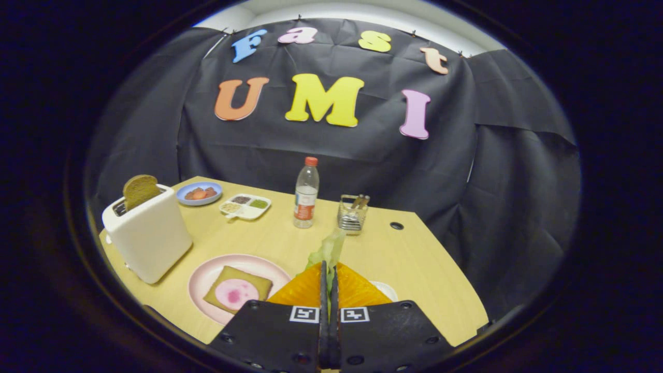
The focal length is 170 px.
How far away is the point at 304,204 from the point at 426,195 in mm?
682

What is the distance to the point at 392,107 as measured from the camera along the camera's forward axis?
699mm

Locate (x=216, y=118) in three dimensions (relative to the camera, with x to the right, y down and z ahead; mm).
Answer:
(-675, -457, 670)

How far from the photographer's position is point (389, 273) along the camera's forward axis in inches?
13.38

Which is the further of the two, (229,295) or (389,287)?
(389,287)

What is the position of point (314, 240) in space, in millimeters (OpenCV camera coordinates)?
(-61, 162, 446)

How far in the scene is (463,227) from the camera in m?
0.70

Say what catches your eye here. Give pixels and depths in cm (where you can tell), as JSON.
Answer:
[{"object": "wire holder", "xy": [352, 213]}, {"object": "blue plate", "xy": [199, 193], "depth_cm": 49.7}, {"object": "pink plate", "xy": [207, 280]}, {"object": "white toaster", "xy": [147, 235]}, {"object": "leafy greens", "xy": [327, 249]}, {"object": "red cap", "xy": [312, 161], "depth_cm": 43.0}]

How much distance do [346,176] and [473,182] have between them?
715 millimetres

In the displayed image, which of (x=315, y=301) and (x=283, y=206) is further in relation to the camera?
(x=283, y=206)

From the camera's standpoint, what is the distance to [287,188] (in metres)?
0.83

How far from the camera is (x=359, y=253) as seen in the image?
0.41m

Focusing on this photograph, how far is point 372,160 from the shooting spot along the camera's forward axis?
0.79m

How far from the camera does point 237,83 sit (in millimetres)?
622

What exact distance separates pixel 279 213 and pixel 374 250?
1.131 feet

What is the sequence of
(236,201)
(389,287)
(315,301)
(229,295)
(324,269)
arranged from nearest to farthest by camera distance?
(315,301)
(324,269)
(229,295)
(389,287)
(236,201)

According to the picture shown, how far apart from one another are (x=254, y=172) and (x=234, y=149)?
0.19 meters

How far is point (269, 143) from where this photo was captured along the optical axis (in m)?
0.76
